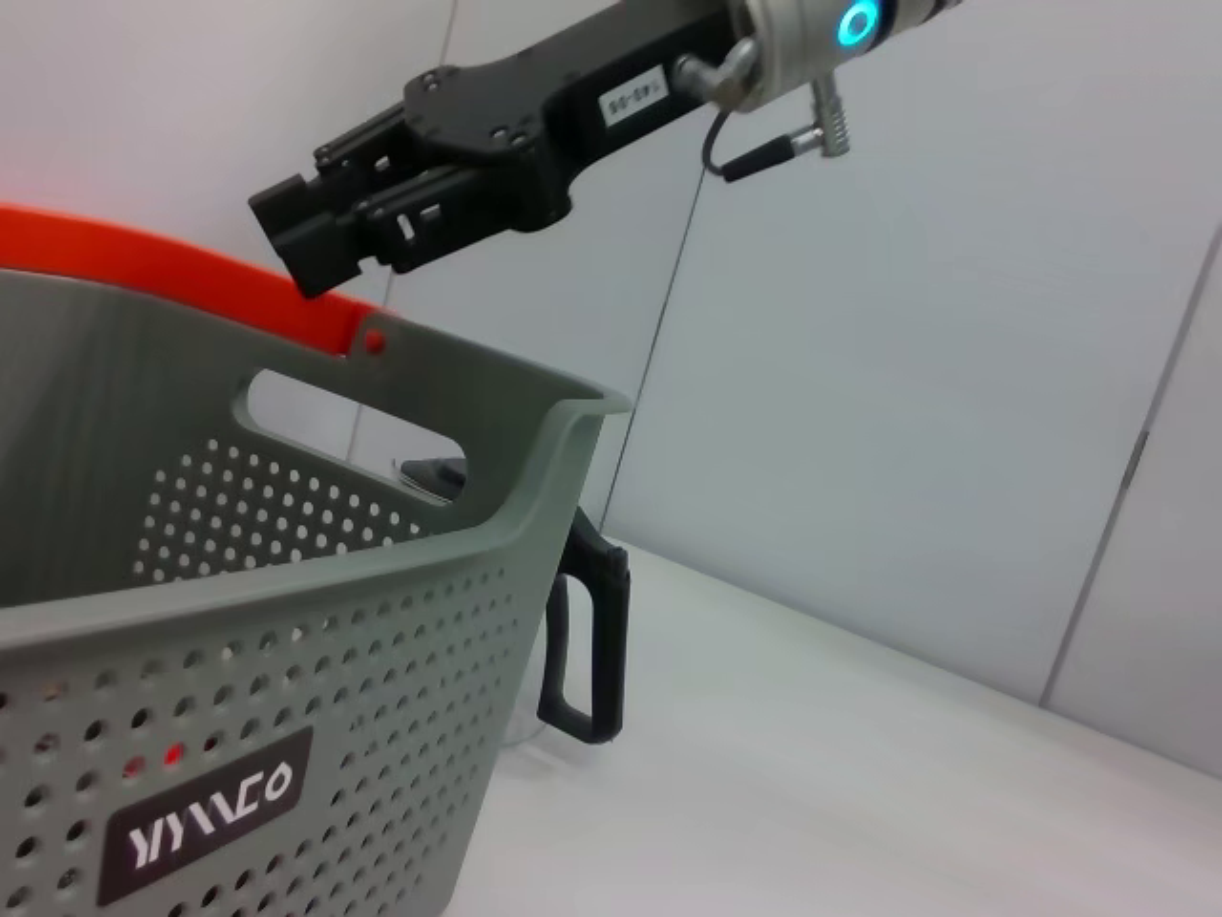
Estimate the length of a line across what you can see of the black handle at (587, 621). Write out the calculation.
Physical span ≈ 9.7 cm
Endpoints: (578, 739), (595, 530)
Span in the image = √((595 - 578)² + (739 - 530)²) = 210 px
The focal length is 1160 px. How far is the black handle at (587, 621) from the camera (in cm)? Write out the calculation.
Depth = focal length × physical span / span in the image = 1160 × 9.7 / 210 = 53.6 cm
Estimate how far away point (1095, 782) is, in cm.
72.8
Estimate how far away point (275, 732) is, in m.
0.260
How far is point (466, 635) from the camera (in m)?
0.330
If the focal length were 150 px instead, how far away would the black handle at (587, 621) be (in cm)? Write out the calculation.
Depth = focal length × physical span / span in the image = 150 × 9.7 / 210 = 6.9 cm
